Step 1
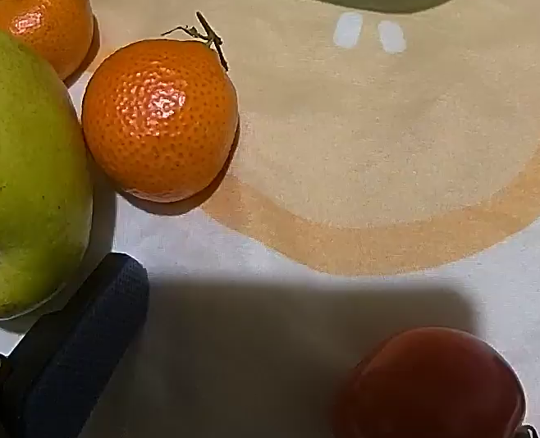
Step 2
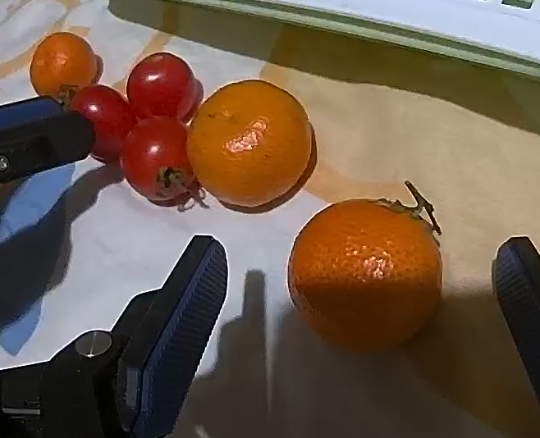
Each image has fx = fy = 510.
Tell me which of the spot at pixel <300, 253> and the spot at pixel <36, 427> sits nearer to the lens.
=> spot at pixel <36, 427>
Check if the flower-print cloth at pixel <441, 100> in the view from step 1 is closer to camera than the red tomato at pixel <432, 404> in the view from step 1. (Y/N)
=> N
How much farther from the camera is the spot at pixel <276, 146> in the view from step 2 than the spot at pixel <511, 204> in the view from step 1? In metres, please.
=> 0.037
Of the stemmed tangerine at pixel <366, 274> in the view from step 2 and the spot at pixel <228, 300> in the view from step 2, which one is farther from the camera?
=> spot at pixel <228, 300> in the view from step 2
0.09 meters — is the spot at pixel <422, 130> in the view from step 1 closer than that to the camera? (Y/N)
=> N
